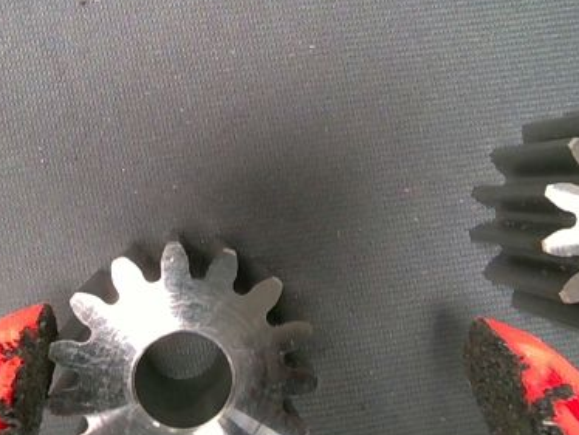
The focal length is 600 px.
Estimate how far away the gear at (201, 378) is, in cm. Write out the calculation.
True size ≈ 3.9 cm
Edge pixels: (78, 378), (313, 378)
Size in the image = 313 − 78 = 235 px
Distance from the camera = focal length × true size ÷ size in the image = 600 × 3.9 ÷ 235 = 10.0 cm
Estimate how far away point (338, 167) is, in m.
0.117
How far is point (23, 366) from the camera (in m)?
0.081
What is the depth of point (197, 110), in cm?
11.6
